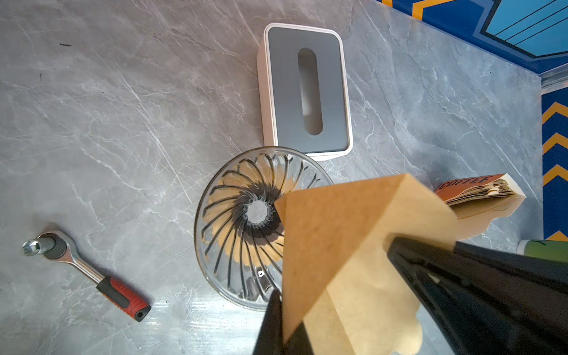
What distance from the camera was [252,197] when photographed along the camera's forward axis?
0.708 feet

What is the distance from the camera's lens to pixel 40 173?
0.26 m

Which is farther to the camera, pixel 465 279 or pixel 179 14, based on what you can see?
pixel 179 14

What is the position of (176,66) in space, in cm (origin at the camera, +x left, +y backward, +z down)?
(15.7, -31.9, -15.2)

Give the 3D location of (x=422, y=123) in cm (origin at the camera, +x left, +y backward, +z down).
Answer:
(-28.8, -45.7, -10.5)

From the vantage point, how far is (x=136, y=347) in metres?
0.28

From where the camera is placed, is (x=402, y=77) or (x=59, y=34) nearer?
(x=59, y=34)

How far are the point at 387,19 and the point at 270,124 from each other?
14.12 inches

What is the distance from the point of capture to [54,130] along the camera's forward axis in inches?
10.66

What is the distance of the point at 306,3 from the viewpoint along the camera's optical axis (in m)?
0.39

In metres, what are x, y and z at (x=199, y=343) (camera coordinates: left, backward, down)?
(0.119, -0.304, 0.217)

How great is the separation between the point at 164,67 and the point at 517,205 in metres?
0.58

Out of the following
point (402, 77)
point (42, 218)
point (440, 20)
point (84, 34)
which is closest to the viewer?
point (42, 218)

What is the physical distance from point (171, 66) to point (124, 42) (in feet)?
0.21

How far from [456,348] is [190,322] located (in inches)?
12.38

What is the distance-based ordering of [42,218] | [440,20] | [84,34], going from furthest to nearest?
[440,20] > [84,34] > [42,218]

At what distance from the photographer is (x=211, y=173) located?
12.74 inches

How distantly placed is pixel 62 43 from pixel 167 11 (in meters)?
0.14

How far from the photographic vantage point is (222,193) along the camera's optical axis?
6.29 inches

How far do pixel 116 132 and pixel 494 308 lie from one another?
1.250 feet

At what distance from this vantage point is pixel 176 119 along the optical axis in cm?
31.4

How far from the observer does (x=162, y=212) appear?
0.30m

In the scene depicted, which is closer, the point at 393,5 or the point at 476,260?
the point at 476,260
